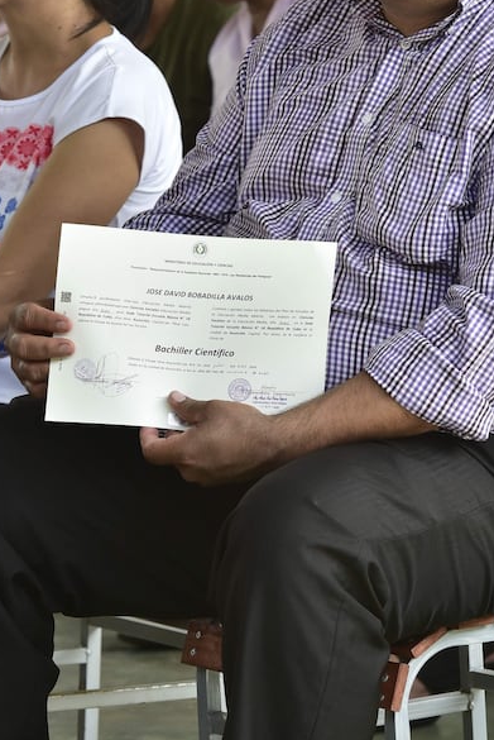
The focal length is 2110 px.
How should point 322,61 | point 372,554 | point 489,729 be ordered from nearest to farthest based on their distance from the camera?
point 372,554, point 322,61, point 489,729

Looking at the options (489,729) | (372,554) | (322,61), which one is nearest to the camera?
(372,554)

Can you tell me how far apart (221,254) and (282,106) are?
0.46 m

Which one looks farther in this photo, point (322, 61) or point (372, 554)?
point (322, 61)

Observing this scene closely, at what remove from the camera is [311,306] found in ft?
8.66

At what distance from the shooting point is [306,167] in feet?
9.61

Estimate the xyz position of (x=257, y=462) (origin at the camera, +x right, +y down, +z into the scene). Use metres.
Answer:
(0.01, 0.11, 2.63)

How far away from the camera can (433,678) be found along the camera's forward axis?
3.75 meters

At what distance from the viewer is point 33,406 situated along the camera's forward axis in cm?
290

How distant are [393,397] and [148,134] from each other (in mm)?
860

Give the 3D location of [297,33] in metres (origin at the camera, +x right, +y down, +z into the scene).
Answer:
(0.07, -0.50, 3.10)

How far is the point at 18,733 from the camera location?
9.16ft

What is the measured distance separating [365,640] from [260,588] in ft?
0.46

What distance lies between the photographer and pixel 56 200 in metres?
3.14

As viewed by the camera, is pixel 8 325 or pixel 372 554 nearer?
pixel 372 554

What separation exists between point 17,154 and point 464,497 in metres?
1.05

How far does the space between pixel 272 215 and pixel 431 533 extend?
61 cm

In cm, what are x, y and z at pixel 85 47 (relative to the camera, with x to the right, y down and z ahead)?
(-26, -51, 334)

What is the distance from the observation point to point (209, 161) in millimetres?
3149

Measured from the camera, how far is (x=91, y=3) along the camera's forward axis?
3.35m

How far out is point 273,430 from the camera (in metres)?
2.62

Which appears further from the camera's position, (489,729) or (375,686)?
(489,729)

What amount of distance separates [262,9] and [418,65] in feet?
7.17
